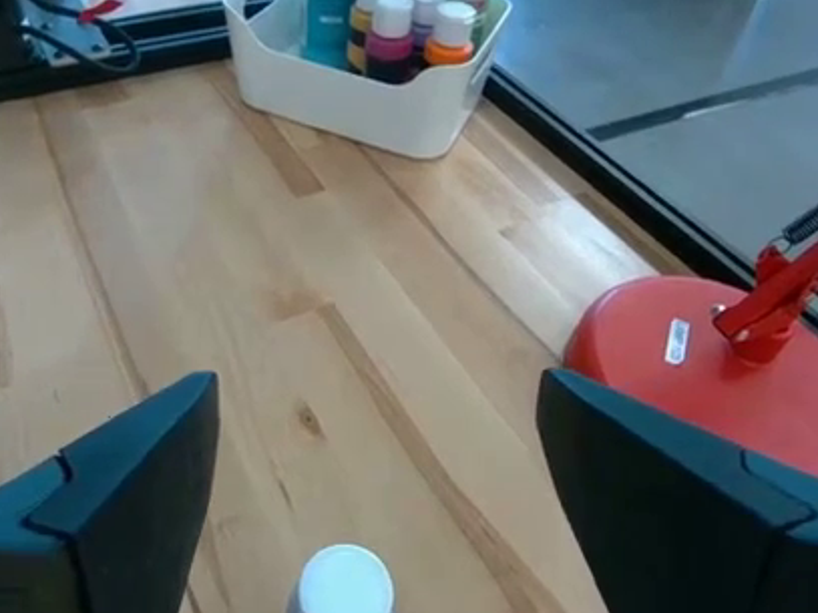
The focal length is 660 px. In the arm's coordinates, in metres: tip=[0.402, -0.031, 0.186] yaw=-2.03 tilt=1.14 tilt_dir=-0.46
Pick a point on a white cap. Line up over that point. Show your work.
White cap: at (346, 585)
Going straight down, the gripper lands at: (372, 611)
Offset right in the image ≈ -0.007 m
Offset up in the image ≈ 0.007 m
Image right, in the arm's axes = (cos(yaw), sin(yaw)) = (cos(-2.03), sin(-2.03)) = (-0.443, -0.896)
Image up, in the arm's axes = (-sin(yaw), cos(yaw)) = (0.896, -0.443)
Move = offset right × image right + offset up × image up = -0.007 × (-0.443, -0.896) + 0.007 × (0.896, -0.443) = (0.009, 0.003) m
Goal = tip + move = (0.402, -0.031) + (0.009, 0.003) = (0.411, -0.028) m
Distance to move = √(0.009² + 0.003²) = 0.009 m
Already lined up (within 0.02 m)? 0.009 < 0.02, so yes
